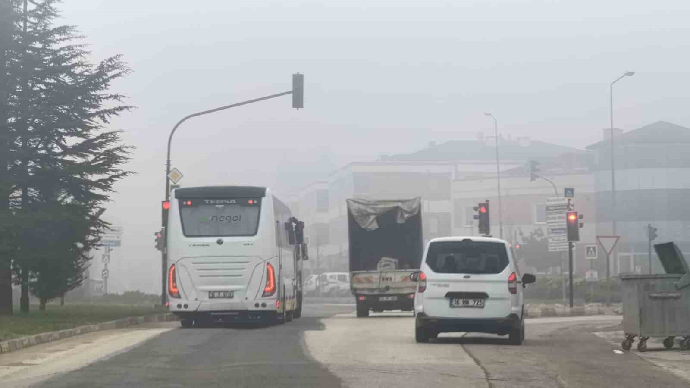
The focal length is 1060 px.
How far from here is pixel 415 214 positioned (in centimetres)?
3228

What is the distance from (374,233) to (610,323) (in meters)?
8.21

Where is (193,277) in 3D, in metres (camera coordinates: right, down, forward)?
(-3.20, 1.76, 22.27)

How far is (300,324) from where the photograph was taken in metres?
24.4

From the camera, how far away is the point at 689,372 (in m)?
13.0

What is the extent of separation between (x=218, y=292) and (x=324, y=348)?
272 inches

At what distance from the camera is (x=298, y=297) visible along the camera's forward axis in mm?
29609

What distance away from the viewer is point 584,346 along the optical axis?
57.8 ft

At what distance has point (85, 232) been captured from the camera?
2872 centimetres

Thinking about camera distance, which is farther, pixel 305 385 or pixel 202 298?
pixel 202 298

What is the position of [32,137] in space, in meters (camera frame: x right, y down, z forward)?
(-8.38, -1.52, 28.33)

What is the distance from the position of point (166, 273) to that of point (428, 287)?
21.0m

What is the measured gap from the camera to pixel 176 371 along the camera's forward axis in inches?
479

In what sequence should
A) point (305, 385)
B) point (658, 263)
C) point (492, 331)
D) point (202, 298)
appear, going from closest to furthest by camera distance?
1. point (305, 385)
2. point (492, 331)
3. point (202, 298)
4. point (658, 263)

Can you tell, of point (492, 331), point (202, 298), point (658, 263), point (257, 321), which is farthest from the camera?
point (658, 263)

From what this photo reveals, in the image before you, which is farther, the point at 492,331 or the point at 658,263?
the point at 658,263

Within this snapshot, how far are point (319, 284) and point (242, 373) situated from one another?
198 ft

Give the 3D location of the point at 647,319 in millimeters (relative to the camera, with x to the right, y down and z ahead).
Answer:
(4596, 1900, 16016)

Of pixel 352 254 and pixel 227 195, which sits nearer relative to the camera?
pixel 227 195

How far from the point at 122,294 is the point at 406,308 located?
106ft

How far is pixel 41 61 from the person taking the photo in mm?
28547

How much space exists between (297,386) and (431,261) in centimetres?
705

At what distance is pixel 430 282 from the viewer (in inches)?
669
